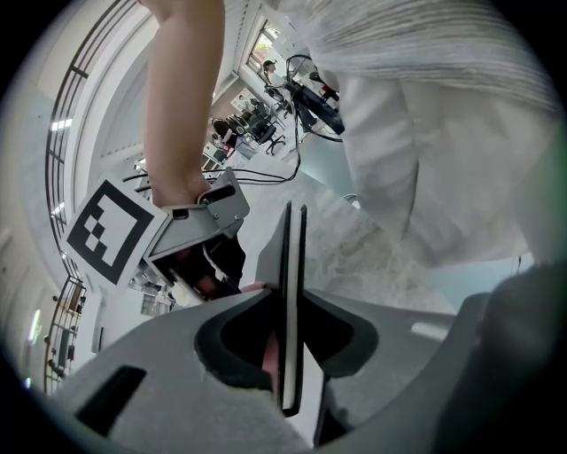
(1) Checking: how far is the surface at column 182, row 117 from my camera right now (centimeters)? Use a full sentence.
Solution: The camera sees the surface at column 182, row 117 at a depth of 8.7 cm.
